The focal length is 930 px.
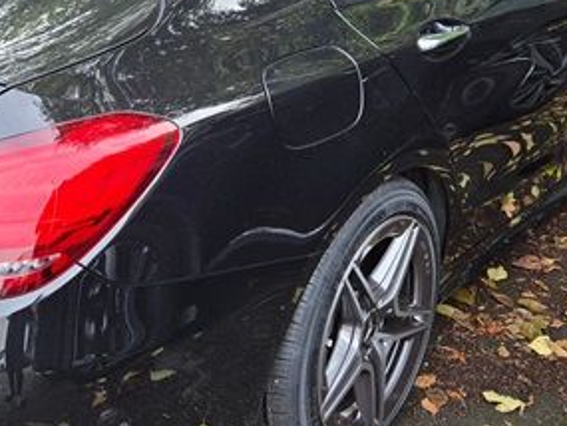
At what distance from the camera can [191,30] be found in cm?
181

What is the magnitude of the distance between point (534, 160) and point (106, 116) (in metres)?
1.86

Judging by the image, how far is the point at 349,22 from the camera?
2.13 metres

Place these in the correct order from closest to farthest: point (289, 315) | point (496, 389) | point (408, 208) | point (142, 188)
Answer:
point (142, 188) < point (289, 315) < point (408, 208) < point (496, 389)

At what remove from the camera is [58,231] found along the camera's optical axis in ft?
4.91

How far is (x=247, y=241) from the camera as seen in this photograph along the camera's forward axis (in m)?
1.82

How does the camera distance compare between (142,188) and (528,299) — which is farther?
(528,299)

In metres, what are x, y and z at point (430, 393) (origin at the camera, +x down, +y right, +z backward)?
(0.50, 0.41, -2.79)

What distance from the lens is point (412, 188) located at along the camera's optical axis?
2.40 m

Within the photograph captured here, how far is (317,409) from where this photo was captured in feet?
7.21

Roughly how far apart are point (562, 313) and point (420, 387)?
69 centimetres

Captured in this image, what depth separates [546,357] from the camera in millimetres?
3008

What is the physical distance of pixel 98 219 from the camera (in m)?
1.54

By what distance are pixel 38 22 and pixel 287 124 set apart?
533 millimetres

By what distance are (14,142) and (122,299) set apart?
0.33m

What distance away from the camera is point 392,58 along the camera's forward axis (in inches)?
87.1

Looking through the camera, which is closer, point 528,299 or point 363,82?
point 363,82

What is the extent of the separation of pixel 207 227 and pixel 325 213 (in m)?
0.39

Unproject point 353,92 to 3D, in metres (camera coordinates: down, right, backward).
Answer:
(-0.26, 0.15, -2.07)

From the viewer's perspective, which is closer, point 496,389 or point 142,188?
point 142,188

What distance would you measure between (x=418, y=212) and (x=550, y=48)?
89 cm

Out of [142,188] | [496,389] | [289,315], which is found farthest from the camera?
[496,389]

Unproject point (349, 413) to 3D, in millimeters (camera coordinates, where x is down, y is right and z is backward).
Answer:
(480, 152, -2362)
